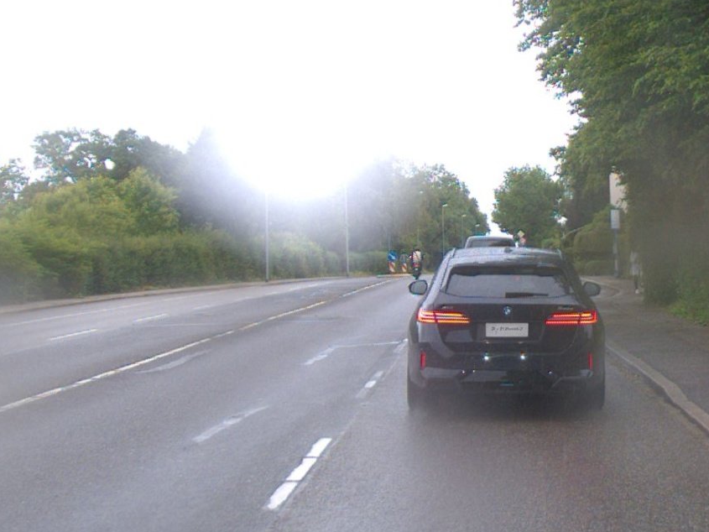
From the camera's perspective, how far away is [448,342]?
11760 millimetres

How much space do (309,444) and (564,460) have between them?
82.4 inches

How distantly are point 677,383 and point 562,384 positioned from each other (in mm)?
3049

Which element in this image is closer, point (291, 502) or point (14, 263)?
point (291, 502)

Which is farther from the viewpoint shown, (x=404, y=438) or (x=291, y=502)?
(x=404, y=438)

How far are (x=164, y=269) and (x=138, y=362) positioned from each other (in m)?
44.9

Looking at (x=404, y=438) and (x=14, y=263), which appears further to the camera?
(x=14, y=263)

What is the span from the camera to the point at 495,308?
38.5 feet

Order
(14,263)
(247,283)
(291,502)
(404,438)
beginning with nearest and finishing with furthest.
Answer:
(291,502)
(404,438)
(14,263)
(247,283)

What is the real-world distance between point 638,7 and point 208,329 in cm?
1089

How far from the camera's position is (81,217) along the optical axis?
5845 cm

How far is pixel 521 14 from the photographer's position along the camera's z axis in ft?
108

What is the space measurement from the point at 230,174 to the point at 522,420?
6317 centimetres

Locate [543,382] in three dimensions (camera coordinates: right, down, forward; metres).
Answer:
(1.63, 0.96, 11.67)

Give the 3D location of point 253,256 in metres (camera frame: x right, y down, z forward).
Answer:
(-5.56, -0.52, 76.80)

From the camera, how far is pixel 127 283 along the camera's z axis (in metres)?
60.0

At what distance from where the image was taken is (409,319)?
465 inches

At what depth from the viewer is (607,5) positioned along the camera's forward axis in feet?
70.3

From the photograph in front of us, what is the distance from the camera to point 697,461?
9.76 meters

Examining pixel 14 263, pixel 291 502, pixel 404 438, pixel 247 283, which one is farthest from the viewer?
pixel 247 283

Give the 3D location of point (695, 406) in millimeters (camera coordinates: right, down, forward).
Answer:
(2974, 1180, 11644)

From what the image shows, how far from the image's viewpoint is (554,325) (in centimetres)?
1168

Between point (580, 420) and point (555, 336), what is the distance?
2.42 ft
